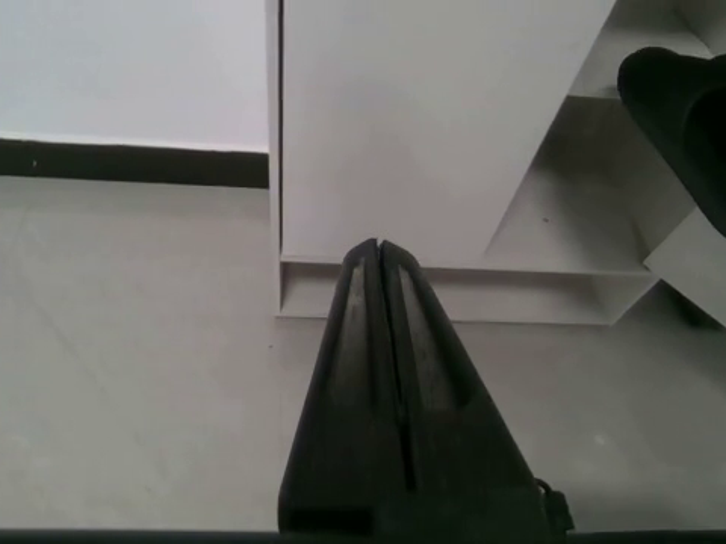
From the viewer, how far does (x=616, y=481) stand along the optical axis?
0.651 meters

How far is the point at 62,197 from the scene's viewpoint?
0.775 m

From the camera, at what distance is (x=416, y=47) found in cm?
41.0

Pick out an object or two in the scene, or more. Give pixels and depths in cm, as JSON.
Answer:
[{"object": "slippers", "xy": [719, 129], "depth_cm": 36.0}]

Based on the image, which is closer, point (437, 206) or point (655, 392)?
point (437, 206)

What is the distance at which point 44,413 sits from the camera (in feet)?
1.917

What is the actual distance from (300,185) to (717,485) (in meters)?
0.675

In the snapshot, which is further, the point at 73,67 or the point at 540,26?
the point at 73,67

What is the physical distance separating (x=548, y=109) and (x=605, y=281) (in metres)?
0.403

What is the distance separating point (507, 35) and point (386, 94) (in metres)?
0.108

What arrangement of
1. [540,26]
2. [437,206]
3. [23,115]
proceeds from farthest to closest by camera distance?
[23,115] > [437,206] > [540,26]

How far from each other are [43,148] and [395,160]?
0.598 metres

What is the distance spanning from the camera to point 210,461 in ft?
1.918

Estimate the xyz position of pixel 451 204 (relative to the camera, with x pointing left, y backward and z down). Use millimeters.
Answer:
(-97, -556, -75)

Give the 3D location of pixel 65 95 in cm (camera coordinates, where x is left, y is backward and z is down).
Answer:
(43.8, -69.9, -26.0)

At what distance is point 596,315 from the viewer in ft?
2.585

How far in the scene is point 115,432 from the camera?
1.919 ft

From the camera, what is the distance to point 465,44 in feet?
1.350
